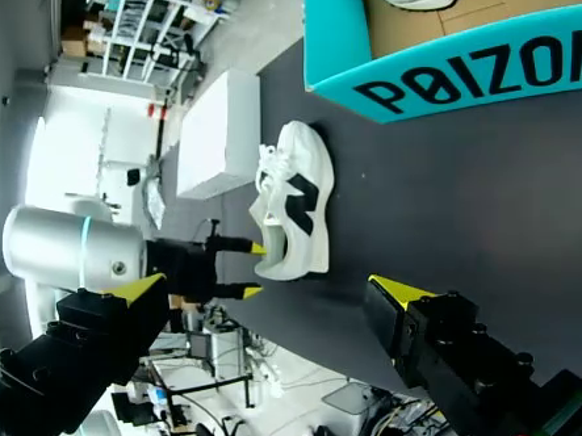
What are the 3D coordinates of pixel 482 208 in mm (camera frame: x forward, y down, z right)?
(284, -4, 236)

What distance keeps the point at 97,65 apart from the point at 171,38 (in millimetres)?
1707

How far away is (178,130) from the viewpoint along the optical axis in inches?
151.31

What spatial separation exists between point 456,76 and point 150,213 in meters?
1.735

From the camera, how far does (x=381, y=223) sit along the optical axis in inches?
15.97

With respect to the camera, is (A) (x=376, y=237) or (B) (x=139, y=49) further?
(B) (x=139, y=49)

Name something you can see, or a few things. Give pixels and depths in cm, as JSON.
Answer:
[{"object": "mat", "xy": [451, 201], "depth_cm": 31.8}, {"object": "shoebox", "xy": [477, 84], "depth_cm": 22.4}]

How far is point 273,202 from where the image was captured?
453 mm

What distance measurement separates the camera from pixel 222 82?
649 mm

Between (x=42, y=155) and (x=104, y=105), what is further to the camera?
(x=104, y=105)

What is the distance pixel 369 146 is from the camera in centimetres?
42.1

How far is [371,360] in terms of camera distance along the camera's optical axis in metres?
0.403

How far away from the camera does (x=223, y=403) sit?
2483mm

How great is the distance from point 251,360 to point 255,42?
283.7cm

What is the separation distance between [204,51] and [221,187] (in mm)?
3621

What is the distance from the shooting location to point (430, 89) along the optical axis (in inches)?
10.26

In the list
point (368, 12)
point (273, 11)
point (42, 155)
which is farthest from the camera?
point (42, 155)

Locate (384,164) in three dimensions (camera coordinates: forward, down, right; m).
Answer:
(0.401, -0.077, 0.142)
